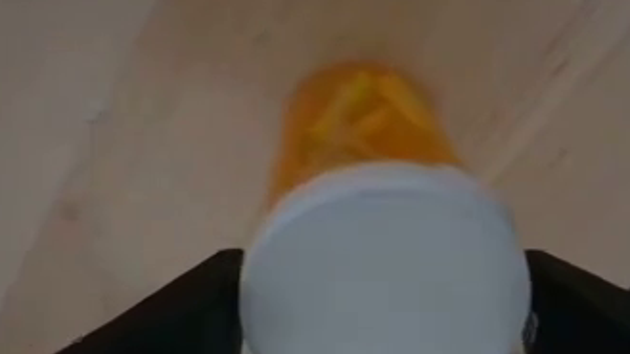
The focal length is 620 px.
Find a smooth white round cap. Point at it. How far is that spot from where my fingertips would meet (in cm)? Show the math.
Where the fingertips would meet: pixel (388, 281), depth ~ 11.0 cm
Smooth white round cap: pixel (385, 268), depth ~ 9.1 cm
Ahead = object depth - fingertip depth = 9.1 - 11.0 = -1.9 cm
Right of the fingertips ~ -0.2 cm
Down from the fingertips ~ -0.5 cm
Distance = sqrt(ahead**2 + right**2 + down**2) = sqrt((-1.9)**2 + (-0.2)**2 + (-0.5)**2) = 2.0 cm
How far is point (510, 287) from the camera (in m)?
0.092
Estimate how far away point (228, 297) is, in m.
0.090
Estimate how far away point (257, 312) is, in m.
0.093
